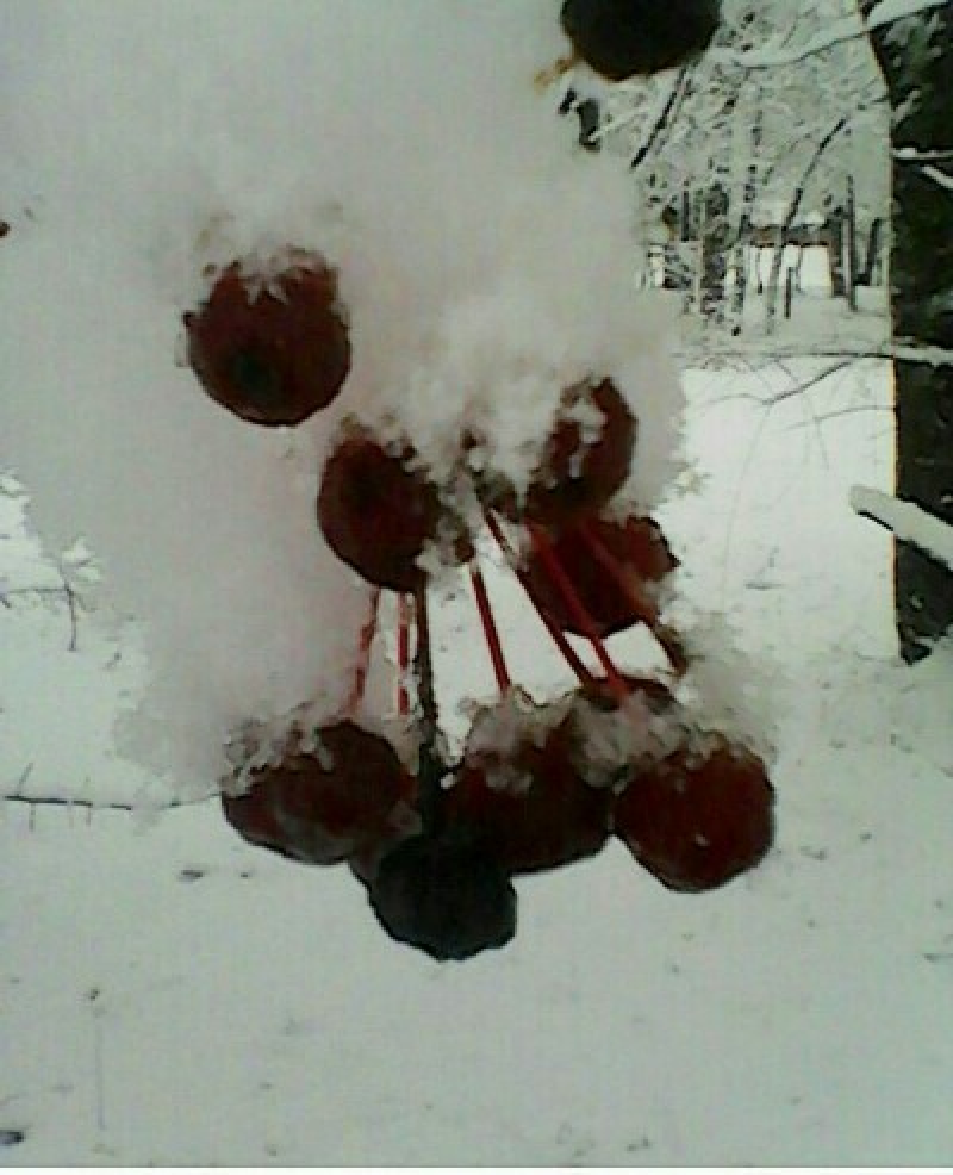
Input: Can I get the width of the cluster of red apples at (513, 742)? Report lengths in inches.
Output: My estimate is 1.6 inches.
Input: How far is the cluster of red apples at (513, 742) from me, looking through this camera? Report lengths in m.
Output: I'd estimate 0.179 metres.
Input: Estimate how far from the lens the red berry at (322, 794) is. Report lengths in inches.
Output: Estimated at 6.9 inches.
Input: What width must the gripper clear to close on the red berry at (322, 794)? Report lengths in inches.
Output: Close to 0.5 inches.
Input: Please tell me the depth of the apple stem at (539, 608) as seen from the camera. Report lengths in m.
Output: 0.176 metres.
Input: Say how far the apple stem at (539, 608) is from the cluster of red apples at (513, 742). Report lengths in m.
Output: Somewhere around 0.011 metres.
